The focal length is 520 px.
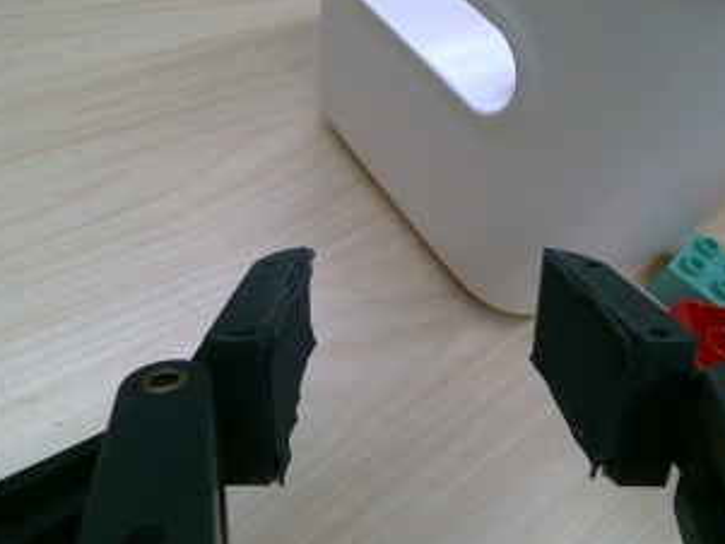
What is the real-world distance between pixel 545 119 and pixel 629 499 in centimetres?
13.9

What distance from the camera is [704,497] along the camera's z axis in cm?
6.7

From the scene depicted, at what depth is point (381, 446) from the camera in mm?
185

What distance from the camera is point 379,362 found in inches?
7.97

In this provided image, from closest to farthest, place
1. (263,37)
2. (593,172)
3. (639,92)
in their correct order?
(639,92)
(593,172)
(263,37)

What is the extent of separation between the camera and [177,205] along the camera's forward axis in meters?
0.232

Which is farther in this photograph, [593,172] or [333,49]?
[333,49]

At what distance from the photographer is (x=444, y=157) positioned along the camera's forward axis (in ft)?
0.603

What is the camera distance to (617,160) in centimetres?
13.6

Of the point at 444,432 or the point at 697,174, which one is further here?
the point at 444,432

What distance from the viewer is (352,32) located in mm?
201

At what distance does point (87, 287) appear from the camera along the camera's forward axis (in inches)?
8.10

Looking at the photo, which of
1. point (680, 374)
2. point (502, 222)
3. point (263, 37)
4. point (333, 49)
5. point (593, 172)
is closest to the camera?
point (680, 374)

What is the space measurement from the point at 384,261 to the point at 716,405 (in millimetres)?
170

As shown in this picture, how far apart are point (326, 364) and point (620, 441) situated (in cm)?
13.4

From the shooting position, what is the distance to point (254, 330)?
75 millimetres

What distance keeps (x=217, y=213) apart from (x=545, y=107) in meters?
0.149

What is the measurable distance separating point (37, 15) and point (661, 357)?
35.1 cm

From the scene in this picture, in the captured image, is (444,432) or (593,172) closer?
(593,172)

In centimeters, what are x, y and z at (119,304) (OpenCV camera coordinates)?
(-9.3, 1.2, 20.3)

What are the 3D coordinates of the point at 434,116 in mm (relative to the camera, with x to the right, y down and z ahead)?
(25, -53, 178)

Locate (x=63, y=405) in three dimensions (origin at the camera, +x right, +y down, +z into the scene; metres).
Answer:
(-0.101, 0.045, 0.180)

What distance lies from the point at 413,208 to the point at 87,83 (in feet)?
0.599
